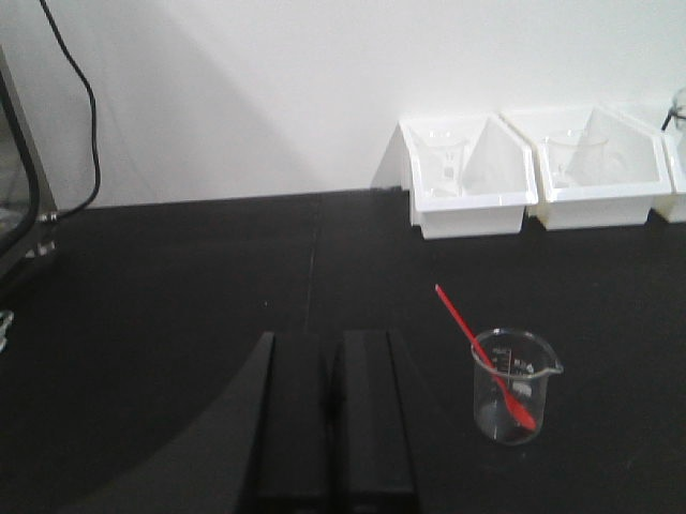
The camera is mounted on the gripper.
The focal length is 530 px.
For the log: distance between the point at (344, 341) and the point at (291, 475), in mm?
The distance is about 35 millimeters.
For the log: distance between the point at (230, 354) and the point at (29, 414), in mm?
The distance is about 186 millimeters.
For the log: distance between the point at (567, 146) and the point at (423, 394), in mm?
The distance is about 703 millimeters.
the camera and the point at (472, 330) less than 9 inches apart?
no
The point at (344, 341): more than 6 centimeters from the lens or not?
yes
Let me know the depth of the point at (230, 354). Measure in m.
Maybe 0.537 meters.
